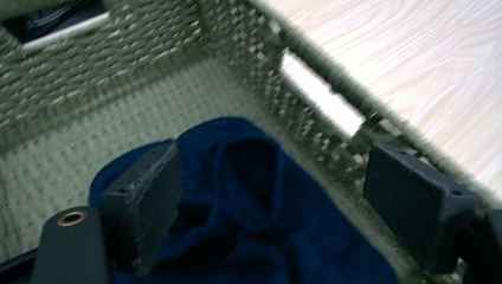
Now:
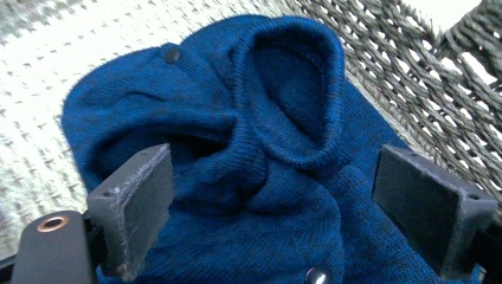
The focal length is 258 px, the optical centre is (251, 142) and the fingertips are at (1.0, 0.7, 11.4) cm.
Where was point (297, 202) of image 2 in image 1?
[257, 260]
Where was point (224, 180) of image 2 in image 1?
[203, 245]
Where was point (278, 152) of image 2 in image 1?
[242, 223]
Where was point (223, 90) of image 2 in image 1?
[206, 177]
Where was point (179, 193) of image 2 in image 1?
[172, 255]
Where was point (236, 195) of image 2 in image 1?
[214, 255]
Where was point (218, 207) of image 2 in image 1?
[200, 265]
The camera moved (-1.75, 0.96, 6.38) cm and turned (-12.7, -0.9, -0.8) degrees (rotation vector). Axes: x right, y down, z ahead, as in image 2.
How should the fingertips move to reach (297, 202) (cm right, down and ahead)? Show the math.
Match in image 1: (257, 260)
Lens distortion: small
With the camera's turn undone = (257, 260) rotated by (12.7, 0.9, 0.8) degrees = (259, 196)
Disparity in x = 259 - 297 = -38 px
Pixels from centre = 259 - 251 = 8 px
Depth = (focal length * move right - pixels from centre * move ahead) / disparity = (258 * (-1.75) - 8 * 6.38) / (-38) = (-451.5 - 51.04) / (-38) = -502.54 / (-38) = 13.2 cm
Right of the camera = (x - centre x) * depth / focal length = (297 - 251) * 13.2 / 258 = 2.4 cm
Down from the camera = (y - centre y) * depth / focal length = (202 - 142) * 13.2 / 258 = 3.1 cm
From the fingertips = (right, down, depth) - fingertips = (2.4, 3.1, 13.2) - (1.0, 0.7, 11.4) = (1.4, 2.4, 1.8) cm
Would the fingertips close on that exact spot? no
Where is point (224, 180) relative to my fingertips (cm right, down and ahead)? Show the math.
Match in image 1: (203, 245)
Lens distortion: small
With the camera's turn undone = (203, 245) rotated by (12.7, 0.9, 0.8) degrees = (209, 182)
Disparity in x = 209 - 224 = -15 px
Pixels from centre = 209 - 251 = -42 px
Depth = (focal length * move right - pixels from centre * move ahead) / disparity = (258 * (-1.75) - (-42) * 6.38) / (-15) = (-451.5 - (-267.96)) / (-15) = -183.54 / (-15) = 12.2 cm
Right of the camera = (x - centre x) * depth / focal length = (224 - 251) * 12.2 / 258 = -1.3 cm
Down from the camera = (y - centre y) * depth / focal length = (180 - 142) * 12.2 / 258 = 1.8 cm
From the fingertips = (right, down, depth) - fingertips = (-1.3, 1.8, 12.2) - (1.0, 0.7, 11.4) = (-2.3, 1.1, 0.8) cm
Would the fingertips close on that exact spot? maybe
